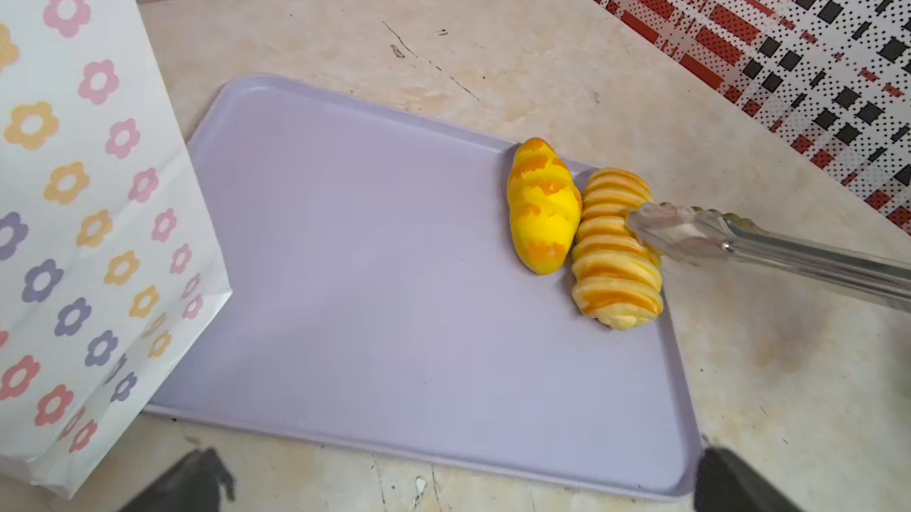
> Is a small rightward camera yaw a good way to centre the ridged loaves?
Yes
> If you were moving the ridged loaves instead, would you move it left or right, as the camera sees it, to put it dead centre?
Left
